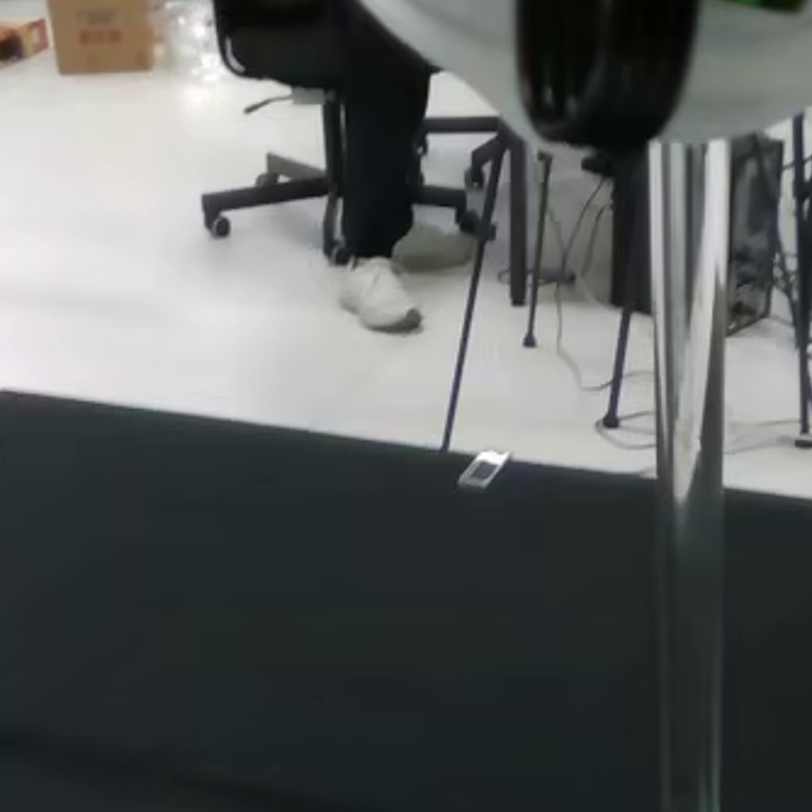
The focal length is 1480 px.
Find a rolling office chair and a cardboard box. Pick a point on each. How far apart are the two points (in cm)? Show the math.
Rolling office chair: at (297, 193), depth ≈ 374.2 cm
Cardboard box: at (103, 25), depth ≈ 500.3 cm
Offset in the image plane ≈ 118.3 cm
Depth offset = 500.3 - 374.2 = 126.1 cm
Straight-line distance = sqrt(offset in the image plane^2 + depth offset^2) = sqrt(118.3^2 + 126.1^2) = 172.9 cm
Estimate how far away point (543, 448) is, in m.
2.641
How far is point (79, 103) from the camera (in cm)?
484.8
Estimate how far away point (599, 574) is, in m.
0.774
